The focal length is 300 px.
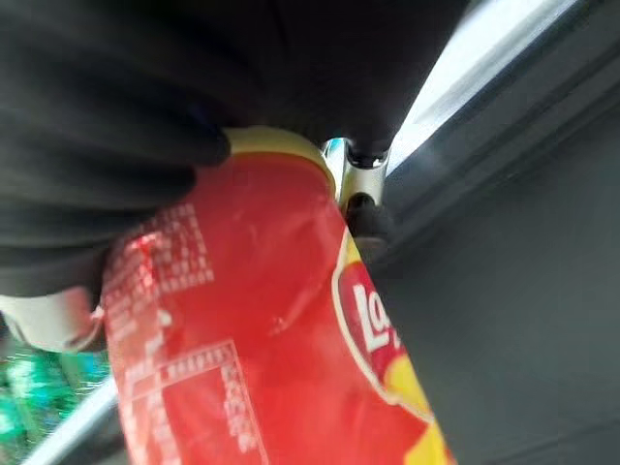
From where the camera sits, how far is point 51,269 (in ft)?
0.222

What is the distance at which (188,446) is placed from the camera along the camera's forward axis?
6.8 cm

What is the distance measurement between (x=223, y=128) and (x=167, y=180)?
0.020 meters

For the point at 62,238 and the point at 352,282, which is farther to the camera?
the point at 352,282

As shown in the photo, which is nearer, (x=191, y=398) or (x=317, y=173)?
(x=191, y=398)

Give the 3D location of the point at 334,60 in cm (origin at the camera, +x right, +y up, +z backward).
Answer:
(0.8, 4.0, -6.6)

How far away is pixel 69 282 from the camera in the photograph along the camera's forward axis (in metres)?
0.075

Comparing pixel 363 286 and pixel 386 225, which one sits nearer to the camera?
pixel 363 286

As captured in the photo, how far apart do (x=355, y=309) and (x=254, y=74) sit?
6.2 centimetres

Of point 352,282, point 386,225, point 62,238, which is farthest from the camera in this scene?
point 386,225

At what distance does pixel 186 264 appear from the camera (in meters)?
0.078

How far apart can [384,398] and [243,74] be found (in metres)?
0.083

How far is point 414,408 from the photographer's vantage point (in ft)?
0.267

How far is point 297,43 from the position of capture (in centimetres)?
6.0

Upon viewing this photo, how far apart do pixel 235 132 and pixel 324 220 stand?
3.4cm

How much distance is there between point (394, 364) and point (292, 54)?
8.0 centimetres

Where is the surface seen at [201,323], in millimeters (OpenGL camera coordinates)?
(-23, -18, -74)

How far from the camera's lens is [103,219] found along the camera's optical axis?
0.213ft

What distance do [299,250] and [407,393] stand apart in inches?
1.90

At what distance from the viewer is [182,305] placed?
0.075 meters

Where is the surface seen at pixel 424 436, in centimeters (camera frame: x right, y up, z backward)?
(3.4, -4.9, -8.0)

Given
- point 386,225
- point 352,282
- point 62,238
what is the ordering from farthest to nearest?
point 386,225
point 352,282
point 62,238

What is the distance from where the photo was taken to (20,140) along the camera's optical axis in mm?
46
